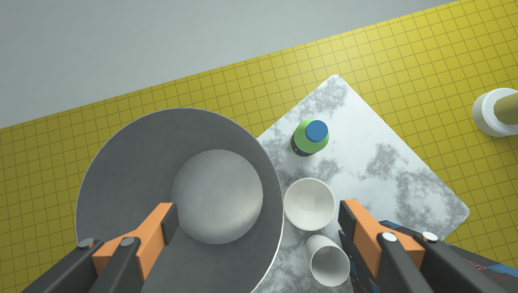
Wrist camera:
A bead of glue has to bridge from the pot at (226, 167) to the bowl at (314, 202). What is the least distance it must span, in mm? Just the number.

27

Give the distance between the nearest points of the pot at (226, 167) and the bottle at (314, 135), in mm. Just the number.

60

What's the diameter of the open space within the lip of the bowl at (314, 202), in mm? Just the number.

85

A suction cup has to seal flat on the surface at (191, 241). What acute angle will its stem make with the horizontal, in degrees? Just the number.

16

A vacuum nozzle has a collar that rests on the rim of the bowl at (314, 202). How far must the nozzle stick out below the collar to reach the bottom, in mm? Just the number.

33

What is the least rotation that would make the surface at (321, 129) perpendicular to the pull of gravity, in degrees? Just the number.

0

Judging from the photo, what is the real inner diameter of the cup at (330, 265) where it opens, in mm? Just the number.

55

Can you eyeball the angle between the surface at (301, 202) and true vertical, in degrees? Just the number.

88

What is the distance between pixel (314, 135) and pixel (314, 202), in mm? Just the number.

164

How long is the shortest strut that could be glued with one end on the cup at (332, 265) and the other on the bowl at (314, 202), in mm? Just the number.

12

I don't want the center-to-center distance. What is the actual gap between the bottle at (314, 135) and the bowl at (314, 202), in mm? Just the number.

39

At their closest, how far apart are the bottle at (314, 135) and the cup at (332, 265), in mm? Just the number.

139

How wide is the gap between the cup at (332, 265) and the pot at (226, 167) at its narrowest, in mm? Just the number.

73

